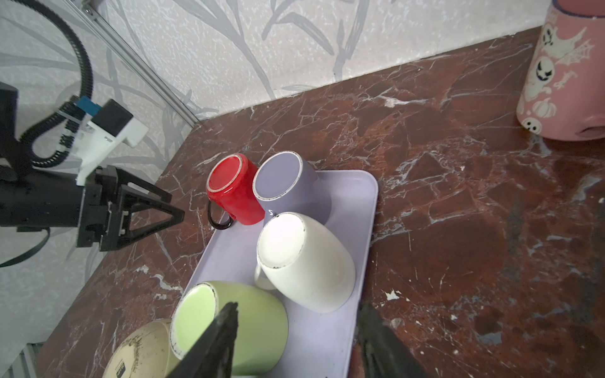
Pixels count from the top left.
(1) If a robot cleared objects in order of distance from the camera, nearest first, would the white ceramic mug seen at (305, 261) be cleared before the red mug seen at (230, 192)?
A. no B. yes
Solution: B
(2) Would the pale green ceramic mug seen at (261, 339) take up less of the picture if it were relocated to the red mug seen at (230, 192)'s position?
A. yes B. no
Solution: A
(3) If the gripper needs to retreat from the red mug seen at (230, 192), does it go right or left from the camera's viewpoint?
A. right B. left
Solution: A
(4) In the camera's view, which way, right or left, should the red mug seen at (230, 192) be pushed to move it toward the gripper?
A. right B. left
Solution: A
